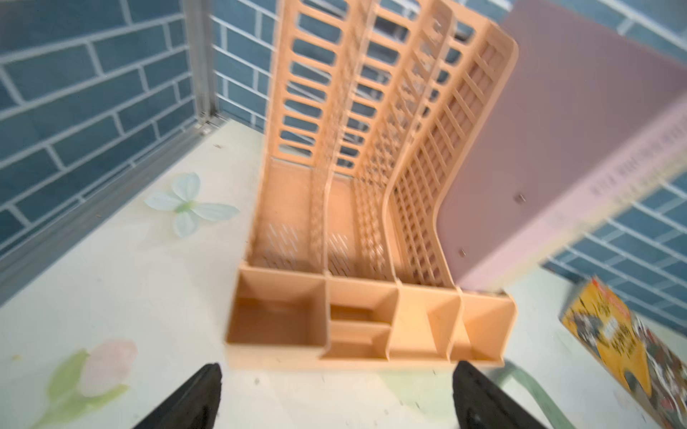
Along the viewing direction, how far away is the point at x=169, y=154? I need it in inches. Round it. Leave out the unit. 16
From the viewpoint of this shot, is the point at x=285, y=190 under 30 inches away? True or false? true
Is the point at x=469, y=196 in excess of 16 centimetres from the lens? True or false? true
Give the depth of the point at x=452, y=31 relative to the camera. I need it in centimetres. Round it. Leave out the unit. 23
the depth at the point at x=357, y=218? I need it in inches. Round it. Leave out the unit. 16
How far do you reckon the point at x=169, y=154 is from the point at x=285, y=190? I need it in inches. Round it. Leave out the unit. 8
